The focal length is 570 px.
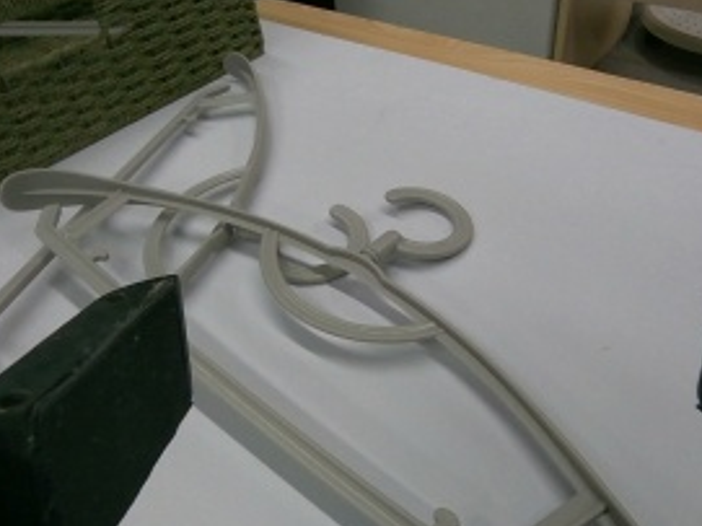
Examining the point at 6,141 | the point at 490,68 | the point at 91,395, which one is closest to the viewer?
the point at 91,395

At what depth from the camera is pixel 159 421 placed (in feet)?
0.268

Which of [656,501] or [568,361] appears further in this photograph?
[568,361]

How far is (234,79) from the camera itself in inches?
20.36

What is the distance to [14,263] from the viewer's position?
36.2 centimetres

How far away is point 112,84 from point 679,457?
45.4cm

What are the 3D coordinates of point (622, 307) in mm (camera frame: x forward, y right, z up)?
(279, 140, -23)

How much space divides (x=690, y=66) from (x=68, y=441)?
197.0 centimetres

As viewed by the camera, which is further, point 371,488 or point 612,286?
point 612,286

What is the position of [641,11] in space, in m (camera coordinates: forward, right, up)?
(1.765, 0.951, 0.824)

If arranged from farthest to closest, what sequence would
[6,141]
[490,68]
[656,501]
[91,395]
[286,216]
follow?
[490,68]
[6,141]
[286,216]
[656,501]
[91,395]

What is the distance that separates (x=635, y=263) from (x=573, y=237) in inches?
1.48

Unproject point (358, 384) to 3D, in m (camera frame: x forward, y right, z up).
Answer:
(0.266, 0.004, -0.057)

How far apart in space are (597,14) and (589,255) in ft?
5.008

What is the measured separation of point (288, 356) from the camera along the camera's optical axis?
28.3cm

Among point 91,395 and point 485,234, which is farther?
point 485,234

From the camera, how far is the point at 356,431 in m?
0.248

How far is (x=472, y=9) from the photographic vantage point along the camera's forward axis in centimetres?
150.0

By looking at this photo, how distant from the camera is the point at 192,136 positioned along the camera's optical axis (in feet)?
1.485

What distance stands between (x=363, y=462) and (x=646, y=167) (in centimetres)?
26.9

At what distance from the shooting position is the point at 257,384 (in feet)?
0.898

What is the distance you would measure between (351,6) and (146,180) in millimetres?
1508

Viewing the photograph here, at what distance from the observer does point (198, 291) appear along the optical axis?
325 millimetres
